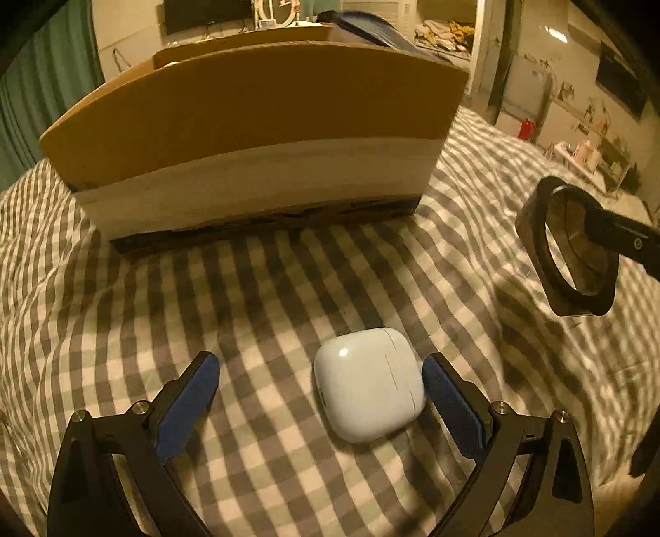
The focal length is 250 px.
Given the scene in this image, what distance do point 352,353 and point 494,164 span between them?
0.259 meters

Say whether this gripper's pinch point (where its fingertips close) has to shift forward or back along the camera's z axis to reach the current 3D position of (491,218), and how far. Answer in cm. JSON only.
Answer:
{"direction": "forward", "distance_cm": 4.2}

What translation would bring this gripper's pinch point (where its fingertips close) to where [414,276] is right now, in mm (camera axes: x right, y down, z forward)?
(53, -39, 4)

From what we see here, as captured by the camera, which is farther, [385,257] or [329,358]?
[385,257]

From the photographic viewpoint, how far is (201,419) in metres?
0.093

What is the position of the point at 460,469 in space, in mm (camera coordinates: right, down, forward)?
(68, 90, 85)

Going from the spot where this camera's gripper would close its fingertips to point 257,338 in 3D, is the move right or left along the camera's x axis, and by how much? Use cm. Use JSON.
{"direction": "left", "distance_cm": 3.0}

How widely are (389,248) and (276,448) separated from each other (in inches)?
4.74

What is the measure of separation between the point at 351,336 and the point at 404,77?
0.371 feet

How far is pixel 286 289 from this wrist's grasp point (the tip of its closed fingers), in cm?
3.6

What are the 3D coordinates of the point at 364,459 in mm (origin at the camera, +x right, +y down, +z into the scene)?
(20, 78, 91)

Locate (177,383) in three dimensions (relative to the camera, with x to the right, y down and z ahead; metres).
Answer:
(-0.054, 0.038, 0.079)

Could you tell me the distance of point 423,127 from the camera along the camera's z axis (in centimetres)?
9.9

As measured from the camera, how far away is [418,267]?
137 mm

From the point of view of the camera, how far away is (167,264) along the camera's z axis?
132 mm

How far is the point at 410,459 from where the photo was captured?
0.092 m

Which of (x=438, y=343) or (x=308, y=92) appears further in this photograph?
(x=438, y=343)

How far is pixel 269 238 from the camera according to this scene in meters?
0.154

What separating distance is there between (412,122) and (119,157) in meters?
0.135

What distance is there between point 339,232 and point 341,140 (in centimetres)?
6.4

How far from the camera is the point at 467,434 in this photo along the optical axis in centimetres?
6.4

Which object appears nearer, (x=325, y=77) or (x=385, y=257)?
(x=325, y=77)

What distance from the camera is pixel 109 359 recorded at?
90 millimetres

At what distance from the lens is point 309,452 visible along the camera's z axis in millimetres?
90

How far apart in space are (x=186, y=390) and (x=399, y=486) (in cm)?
9.9
